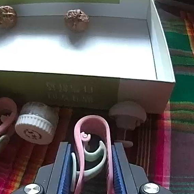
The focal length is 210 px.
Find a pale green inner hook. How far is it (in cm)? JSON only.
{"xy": [92, 154], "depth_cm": 11.4}
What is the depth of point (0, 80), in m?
0.144
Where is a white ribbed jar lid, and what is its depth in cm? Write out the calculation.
Location: (35, 128)
Edge pixels: (18, 117), (55, 129)
Span in pixels = √((55 - 18)² + (129 - 117)²) = 39 px
True span ≈ 2.5 cm
Distance from the camera = focal length · true span / span in pixels = 210 · 2.5 / 39 = 13.5 cm
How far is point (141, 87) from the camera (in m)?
0.131
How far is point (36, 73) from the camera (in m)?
0.133
